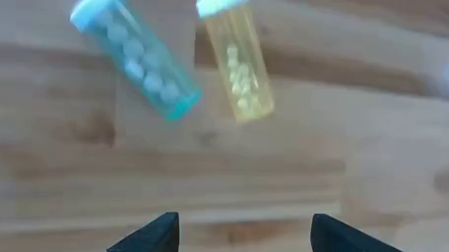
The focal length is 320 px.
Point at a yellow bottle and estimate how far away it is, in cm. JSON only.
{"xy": [224, 8], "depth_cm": 16.5}
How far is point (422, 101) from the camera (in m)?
0.235
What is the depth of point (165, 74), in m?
0.160
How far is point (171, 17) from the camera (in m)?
0.161
